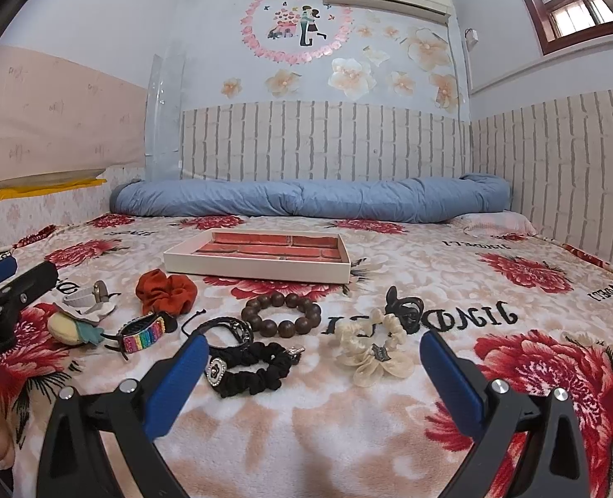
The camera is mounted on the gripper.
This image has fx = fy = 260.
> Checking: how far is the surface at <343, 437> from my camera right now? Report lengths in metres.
0.131
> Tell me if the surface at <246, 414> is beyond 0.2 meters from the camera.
No
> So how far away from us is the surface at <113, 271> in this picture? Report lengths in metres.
0.400
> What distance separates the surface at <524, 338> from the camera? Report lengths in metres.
0.215
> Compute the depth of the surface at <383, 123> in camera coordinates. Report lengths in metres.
1.326
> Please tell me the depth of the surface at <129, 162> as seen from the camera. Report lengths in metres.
1.175
